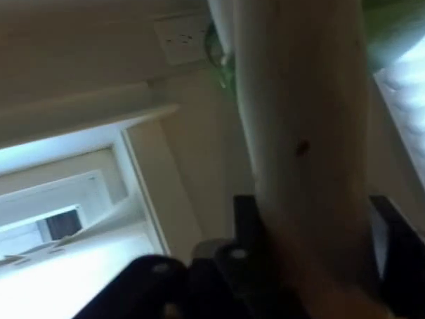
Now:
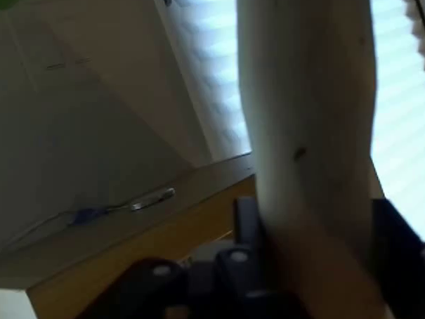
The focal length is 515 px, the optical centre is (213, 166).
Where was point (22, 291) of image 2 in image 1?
hidden
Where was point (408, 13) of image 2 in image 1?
out of view
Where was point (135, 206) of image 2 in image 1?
hidden
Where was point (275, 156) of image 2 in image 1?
moved
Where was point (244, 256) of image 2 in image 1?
on the gripper
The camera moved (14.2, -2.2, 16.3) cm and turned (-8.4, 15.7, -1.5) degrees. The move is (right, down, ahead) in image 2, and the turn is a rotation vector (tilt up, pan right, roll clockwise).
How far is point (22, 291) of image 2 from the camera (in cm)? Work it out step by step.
Match in image 1: hidden, so can't triangulate
Estimated depth ≈ 34.9 cm
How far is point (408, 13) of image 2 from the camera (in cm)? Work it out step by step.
Match in image 1: out of view, so can't triangulate
Estimated depth ≈ 155.7 cm
